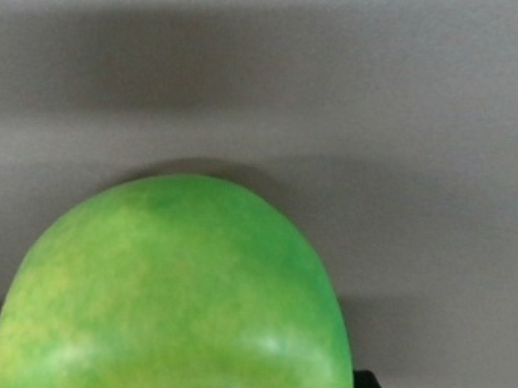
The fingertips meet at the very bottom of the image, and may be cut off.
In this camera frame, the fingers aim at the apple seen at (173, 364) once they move up.
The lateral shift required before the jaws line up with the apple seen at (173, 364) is 0.006 m to the right.
